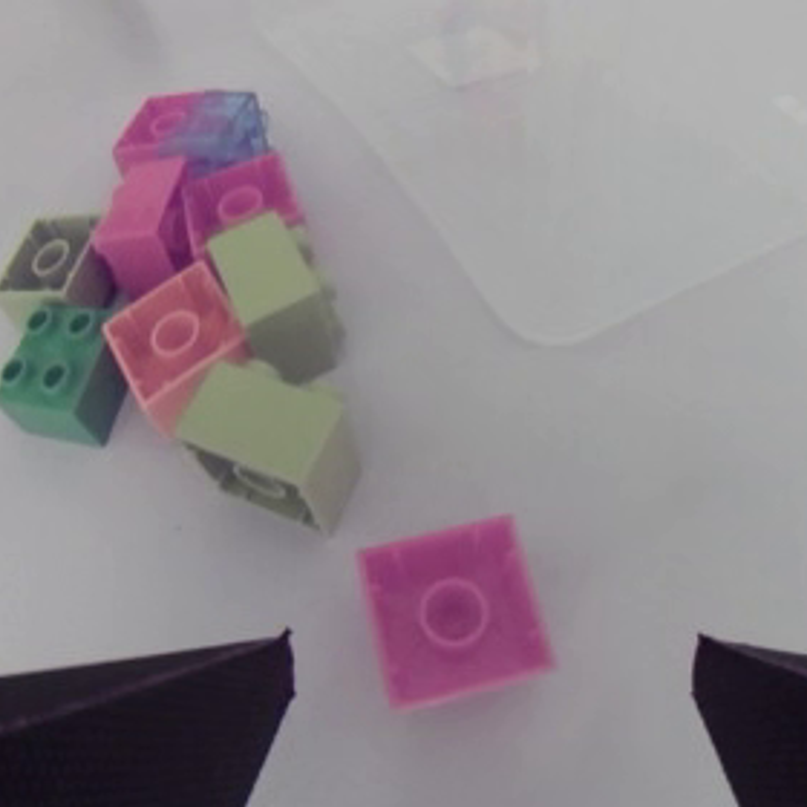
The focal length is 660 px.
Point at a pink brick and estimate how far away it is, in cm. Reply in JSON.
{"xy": [453, 609], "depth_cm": 12.5}
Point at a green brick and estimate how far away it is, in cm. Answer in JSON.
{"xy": [61, 379], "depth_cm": 13.8}
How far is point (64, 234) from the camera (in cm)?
15.9
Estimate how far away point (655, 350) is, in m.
0.173
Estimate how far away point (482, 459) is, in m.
0.158
